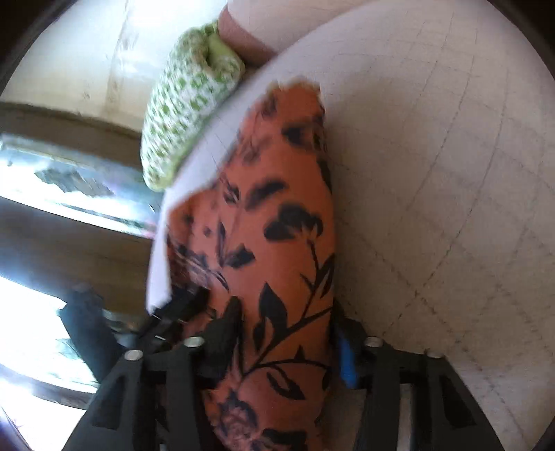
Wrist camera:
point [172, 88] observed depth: 0.387 m
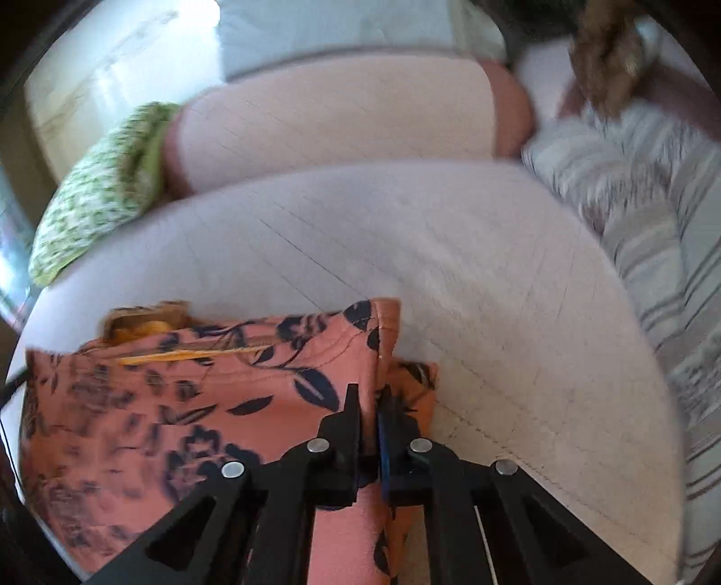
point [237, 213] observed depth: 0.405 m
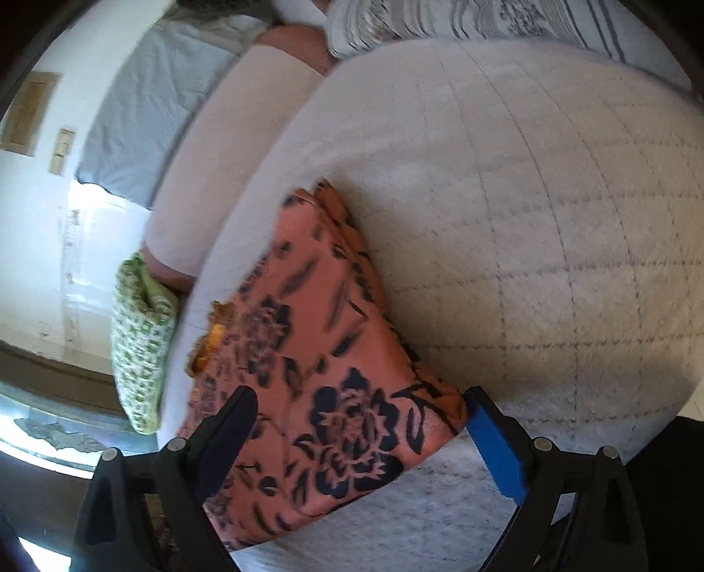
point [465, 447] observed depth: 0.126 m
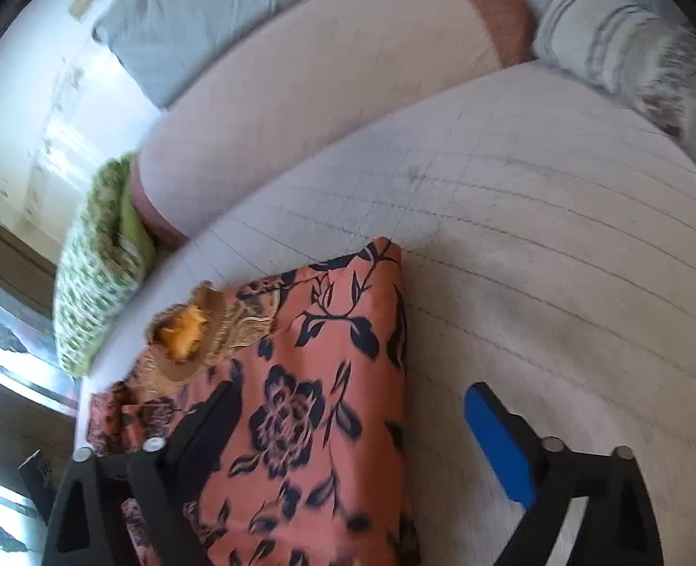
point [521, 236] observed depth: 0.183 m
